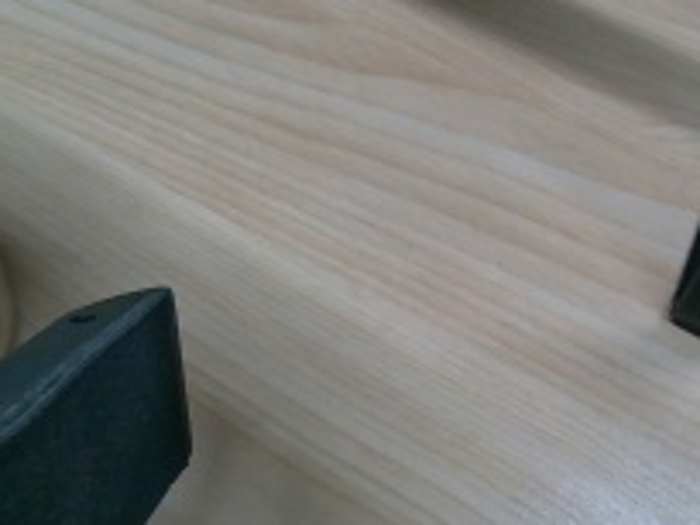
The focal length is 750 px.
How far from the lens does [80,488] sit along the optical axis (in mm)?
74

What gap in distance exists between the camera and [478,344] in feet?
0.48

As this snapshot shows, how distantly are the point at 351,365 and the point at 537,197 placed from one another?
6.8 cm

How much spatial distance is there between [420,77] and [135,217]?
3.45 inches

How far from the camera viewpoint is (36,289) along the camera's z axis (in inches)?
5.77

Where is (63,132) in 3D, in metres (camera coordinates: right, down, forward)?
(-0.062, -0.029, 0.176)

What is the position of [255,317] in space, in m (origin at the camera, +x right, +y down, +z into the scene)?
(-0.017, 0.010, 0.146)

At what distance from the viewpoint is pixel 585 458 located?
0.13 meters

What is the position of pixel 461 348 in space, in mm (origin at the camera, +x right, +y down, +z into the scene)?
(22, 17, 145)

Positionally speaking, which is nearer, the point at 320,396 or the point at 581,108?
the point at 320,396

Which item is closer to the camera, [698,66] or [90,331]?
[90,331]

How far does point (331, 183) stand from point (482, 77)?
65mm

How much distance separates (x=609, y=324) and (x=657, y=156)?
0.214 ft

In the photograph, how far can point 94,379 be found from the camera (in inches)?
3.03

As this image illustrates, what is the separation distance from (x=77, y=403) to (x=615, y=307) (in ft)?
0.38

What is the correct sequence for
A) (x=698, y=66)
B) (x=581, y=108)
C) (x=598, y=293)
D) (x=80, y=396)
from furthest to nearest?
(x=698, y=66)
(x=581, y=108)
(x=598, y=293)
(x=80, y=396)

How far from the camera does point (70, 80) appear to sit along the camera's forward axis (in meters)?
0.19

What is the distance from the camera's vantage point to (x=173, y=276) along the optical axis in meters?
0.15

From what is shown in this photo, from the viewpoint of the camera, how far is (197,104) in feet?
0.61

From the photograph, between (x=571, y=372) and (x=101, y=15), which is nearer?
(x=571, y=372)

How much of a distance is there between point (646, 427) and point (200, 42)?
147 millimetres

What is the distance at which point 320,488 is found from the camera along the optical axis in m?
0.12

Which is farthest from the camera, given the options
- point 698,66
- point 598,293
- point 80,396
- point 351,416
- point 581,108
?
point 698,66
